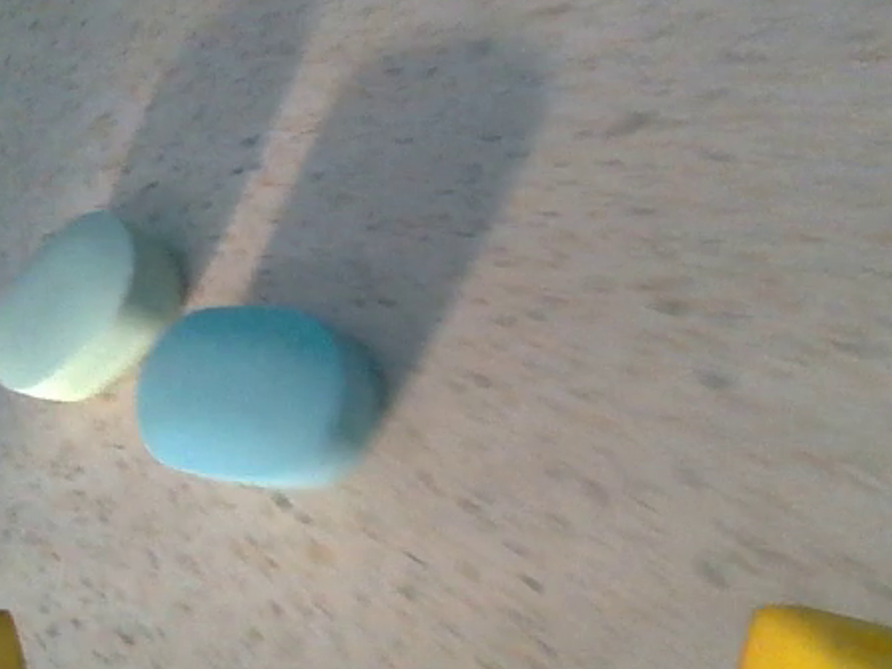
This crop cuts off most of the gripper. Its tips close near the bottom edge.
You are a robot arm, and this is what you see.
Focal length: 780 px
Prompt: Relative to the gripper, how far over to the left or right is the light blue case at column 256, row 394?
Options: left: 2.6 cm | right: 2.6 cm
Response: left: 2.6 cm

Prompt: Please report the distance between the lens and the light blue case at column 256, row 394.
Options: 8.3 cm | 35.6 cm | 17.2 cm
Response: 17.2 cm

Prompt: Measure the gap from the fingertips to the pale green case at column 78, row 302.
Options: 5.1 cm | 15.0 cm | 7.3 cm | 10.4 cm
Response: 15.0 cm

